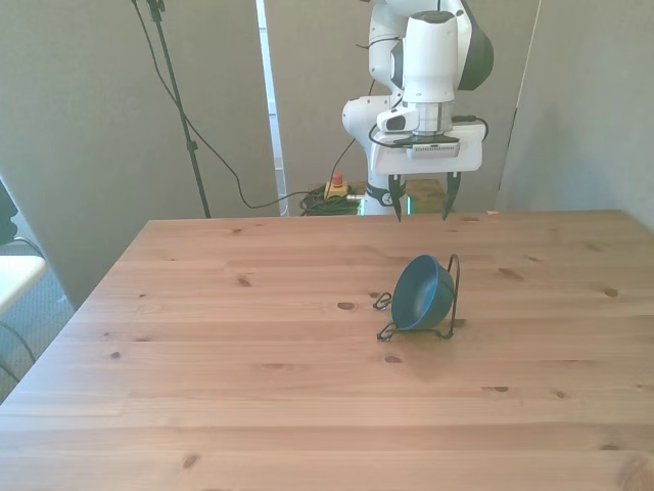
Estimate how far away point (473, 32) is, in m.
0.699
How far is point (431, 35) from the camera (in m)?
0.601
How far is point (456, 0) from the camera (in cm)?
75.3
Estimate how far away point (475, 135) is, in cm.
68.8
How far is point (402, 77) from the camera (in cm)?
68.6
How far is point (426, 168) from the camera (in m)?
0.717
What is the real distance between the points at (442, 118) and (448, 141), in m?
0.054
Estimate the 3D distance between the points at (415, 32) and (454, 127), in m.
0.170
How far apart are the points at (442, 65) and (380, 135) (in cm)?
14.2
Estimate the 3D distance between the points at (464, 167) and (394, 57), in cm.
22.3
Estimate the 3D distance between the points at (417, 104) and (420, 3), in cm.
29.1
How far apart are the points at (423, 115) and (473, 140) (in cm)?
10.8
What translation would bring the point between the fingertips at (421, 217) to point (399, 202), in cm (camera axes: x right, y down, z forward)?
-4.8, -2.7, -2.5
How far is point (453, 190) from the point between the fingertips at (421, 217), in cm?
7.8
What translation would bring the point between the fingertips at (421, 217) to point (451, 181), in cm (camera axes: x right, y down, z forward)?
4.3, -6.2, -4.7
